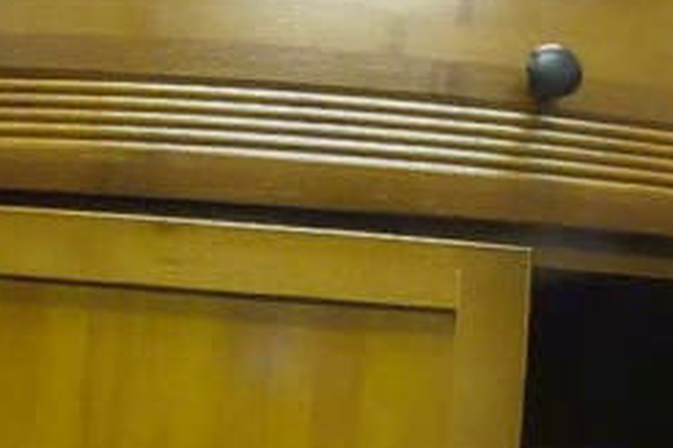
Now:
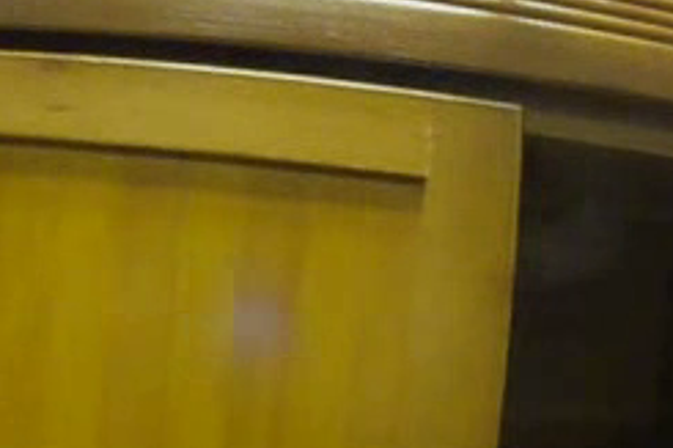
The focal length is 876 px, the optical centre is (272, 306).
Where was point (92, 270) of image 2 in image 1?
[202, 389]
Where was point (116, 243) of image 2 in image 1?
[221, 368]
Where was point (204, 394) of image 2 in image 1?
out of view
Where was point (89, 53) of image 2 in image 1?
[191, 215]
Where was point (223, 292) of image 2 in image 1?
[303, 403]
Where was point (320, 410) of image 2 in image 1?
out of view
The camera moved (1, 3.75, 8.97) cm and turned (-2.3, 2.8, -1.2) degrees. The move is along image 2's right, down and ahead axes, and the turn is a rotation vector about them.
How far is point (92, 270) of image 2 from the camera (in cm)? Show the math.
Match in image 1: (202, 389)
Lens distortion: too large to triangulate
Depth ≈ 28.0 cm
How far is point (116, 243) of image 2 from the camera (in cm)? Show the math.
Match in image 1: (221, 368)
Lens distortion: too large to triangulate
Depth ≈ 28.0 cm
